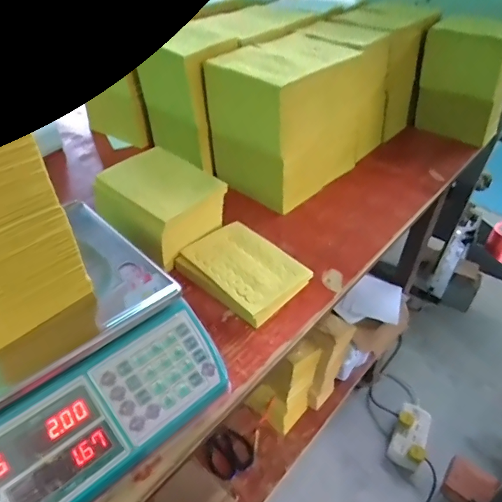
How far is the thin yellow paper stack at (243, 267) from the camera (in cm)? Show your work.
Opposite edges: (200, 238), (286, 303)
Real size ≈ 15.4 cm
Size in pixels = √((286 - 200)² + (303 - 238)²) = 108 px
Focal length ≈ 440 px
Distance = focal length · real size / size in pixels = 440 · 15.4 / 108 = 62.7 cm
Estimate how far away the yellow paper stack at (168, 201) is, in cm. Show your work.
Opposite edges: (117, 163), (204, 235)
Real size ≈ 16.9 cm
Size in pixels = √((204 - 117)² + (235 - 163)²) = 113 px
Distance = focal length · real size / size in pixels = 440 · 16.9 / 113 = 65.8 cm
